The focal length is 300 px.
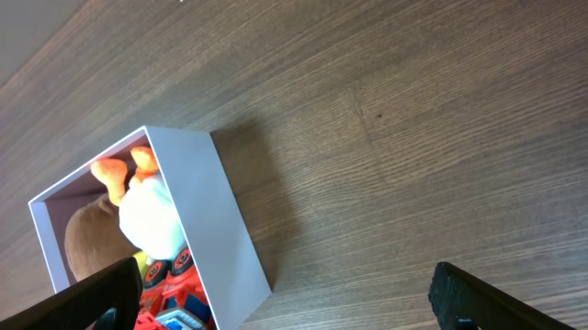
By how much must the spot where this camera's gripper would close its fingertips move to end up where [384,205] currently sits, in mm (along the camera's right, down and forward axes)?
(86, 4, 179)

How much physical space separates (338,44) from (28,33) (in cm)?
49.1

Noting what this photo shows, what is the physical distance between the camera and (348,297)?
0.289 meters

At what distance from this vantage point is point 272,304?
31.9cm

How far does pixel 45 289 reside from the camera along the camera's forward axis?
463 millimetres

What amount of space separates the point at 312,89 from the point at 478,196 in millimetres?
175

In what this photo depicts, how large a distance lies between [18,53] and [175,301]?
0.489 m

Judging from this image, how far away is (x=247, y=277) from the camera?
29.1 centimetres

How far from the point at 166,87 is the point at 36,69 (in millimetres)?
264

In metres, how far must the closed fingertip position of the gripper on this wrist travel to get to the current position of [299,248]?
0.218

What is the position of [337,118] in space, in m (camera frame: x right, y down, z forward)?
(0.045, -0.044, 0.288)

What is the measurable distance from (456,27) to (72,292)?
29.9 cm

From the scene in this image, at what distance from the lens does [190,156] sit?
0.958 ft

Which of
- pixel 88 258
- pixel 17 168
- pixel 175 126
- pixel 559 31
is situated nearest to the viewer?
pixel 559 31

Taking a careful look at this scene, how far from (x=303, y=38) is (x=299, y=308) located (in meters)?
0.275

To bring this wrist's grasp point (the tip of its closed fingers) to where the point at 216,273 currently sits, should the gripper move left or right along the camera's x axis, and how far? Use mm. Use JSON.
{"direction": "left", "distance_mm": 64}

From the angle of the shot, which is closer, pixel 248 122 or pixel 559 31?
pixel 559 31

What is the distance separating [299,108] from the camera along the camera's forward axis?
30.1 centimetres

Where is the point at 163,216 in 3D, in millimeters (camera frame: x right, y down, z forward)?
(-123, 51, 285)

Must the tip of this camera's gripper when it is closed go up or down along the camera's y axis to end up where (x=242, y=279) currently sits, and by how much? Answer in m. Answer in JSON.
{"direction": "down", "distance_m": 0.075}

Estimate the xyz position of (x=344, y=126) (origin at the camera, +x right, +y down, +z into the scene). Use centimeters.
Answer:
(5.0, -3.6, 28.5)

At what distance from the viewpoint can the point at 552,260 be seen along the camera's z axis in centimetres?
22.9

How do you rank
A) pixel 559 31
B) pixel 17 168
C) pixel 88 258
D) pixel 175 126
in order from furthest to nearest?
pixel 17 168 > pixel 175 126 > pixel 88 258 > pixel 559 31

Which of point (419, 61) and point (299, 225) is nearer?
point (419, 61)

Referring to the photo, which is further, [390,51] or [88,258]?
[88,258]

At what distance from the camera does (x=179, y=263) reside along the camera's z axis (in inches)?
11.29

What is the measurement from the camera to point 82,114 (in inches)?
16.56
